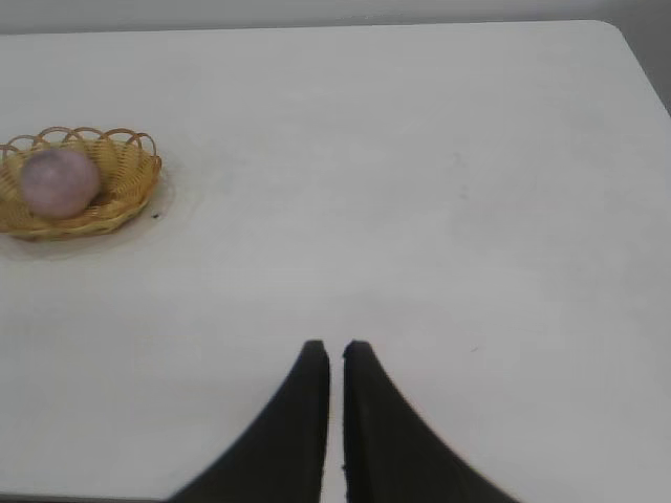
Question: Given pixel (272,345) and pixel (193,179), return the one farther from the camera.
Answer: pixel (193,179)

Question: Given pixel (304,170) and pixel (617,368), return the one farther from the camera.
Answer: pixel (304,170)

Question: Given pixel (320,388) and pixel (450,72), return the one farther from the camera.
Answer: pixel (450,72)

Question: Estimate the distance between the camera and pixel (463,386). Measure in millimetres.
Answer: 347 mm

Question: How far is pixel (304,170) located from pixel (193,179), in millimetres?
Answer: 101 mm

Question: Checking: how far is pixel (320,388) from pixel (617,368), in millimetres?
Answer: 316 mm

Question: What is the Euclidean distance between pixel (272,345) and pixel (463,386), in millimetres?
Answer: 131 mm

